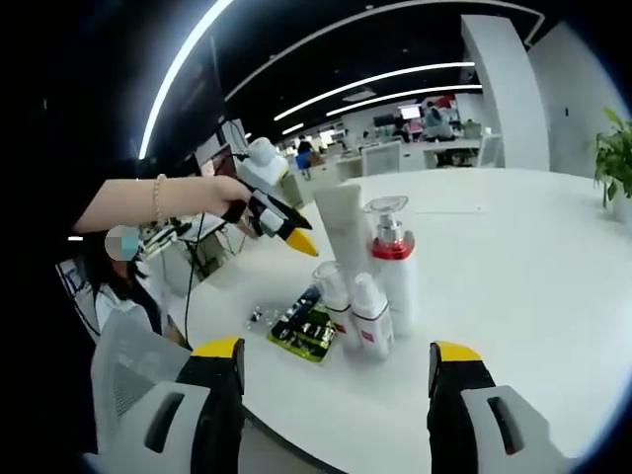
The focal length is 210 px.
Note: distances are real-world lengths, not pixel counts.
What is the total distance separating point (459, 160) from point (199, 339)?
3479 mm

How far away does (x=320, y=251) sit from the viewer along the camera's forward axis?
0.513 meters

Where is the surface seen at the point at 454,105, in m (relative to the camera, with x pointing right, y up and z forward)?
(3.081, 3.458, 3.541)

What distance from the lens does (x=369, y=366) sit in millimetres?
212

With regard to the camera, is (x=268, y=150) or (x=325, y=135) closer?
(x=268, y=150)

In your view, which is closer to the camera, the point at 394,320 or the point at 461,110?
the point at 394,320

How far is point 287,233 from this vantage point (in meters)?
0.286

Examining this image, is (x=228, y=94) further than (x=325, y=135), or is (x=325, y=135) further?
(x=325, y=135)

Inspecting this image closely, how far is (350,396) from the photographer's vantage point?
7.24 inches

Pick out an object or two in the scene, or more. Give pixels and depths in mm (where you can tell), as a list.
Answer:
- sachet [306,331]: 290 mm
- table [533,285]

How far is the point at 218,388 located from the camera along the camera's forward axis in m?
0.060

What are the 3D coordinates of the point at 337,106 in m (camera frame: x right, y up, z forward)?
(0.212, 3.567, 4.450)

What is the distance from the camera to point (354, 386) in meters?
0.195

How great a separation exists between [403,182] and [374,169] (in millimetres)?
1043

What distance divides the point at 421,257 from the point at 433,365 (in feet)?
1.011

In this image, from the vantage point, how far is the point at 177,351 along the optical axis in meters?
0.269

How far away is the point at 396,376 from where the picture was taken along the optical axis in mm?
189

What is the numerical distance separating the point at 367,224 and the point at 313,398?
0.201 metres
